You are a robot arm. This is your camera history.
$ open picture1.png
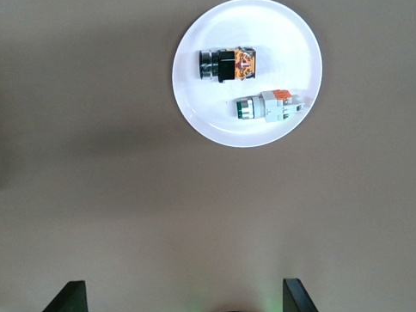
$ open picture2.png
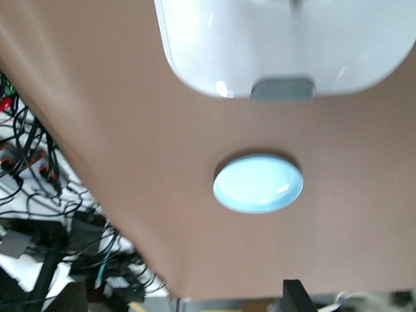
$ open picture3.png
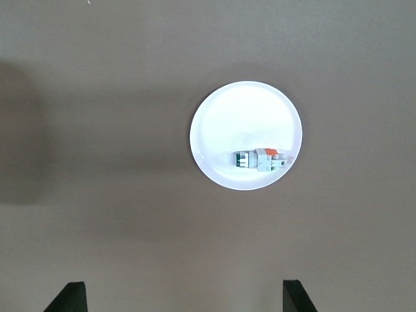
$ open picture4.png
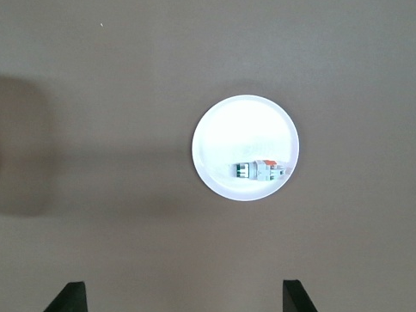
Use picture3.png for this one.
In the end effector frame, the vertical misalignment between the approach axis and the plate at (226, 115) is 95 millimeters up.
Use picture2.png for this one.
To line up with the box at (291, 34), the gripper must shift right.
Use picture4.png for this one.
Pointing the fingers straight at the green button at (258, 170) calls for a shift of 102 millimeters to the right and 4 millimeters up.
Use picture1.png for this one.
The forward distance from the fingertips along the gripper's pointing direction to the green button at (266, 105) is 257 millimeters.
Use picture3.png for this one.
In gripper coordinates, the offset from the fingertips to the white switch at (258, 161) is 98 millimeters to the right, 22 millimeters up and 381 millimeters forward.
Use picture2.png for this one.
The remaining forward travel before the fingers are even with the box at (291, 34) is 161 millimeters.
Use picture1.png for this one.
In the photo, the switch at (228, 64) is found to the right of the gripper.
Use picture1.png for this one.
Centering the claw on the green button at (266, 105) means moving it 87 millimeters to the right and 103 millimeters up.
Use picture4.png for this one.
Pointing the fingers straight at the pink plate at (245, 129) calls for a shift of 83 millimeters to the right and 72 millimeters up.
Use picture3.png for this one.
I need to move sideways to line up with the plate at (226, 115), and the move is 48 millimeters to the right.
